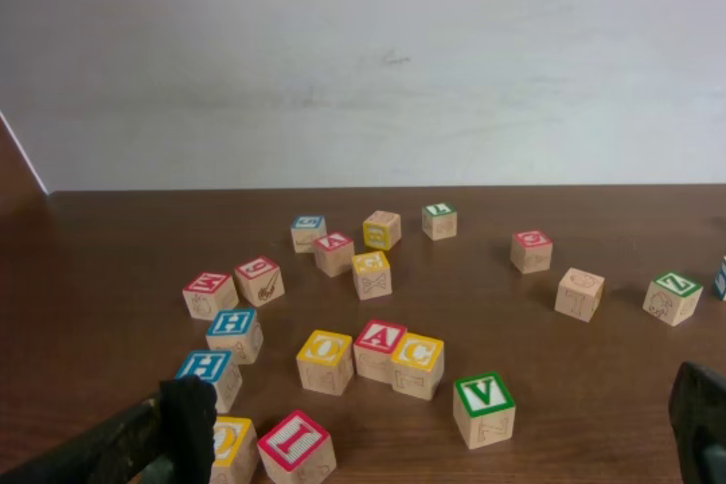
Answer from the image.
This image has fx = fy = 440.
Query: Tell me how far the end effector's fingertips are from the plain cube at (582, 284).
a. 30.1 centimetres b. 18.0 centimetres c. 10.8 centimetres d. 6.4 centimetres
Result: a. 30.1 centimetres
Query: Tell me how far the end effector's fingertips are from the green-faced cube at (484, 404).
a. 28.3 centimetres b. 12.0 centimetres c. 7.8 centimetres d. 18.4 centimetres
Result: d. 18.4 centimetres
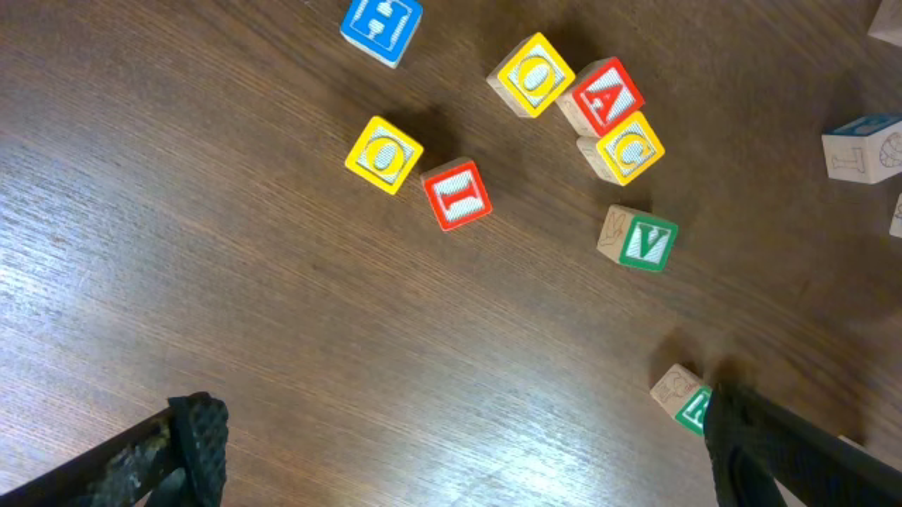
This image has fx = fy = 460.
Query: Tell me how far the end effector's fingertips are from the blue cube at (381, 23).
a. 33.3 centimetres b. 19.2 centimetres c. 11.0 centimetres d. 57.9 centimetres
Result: b. 19.2 centimetres
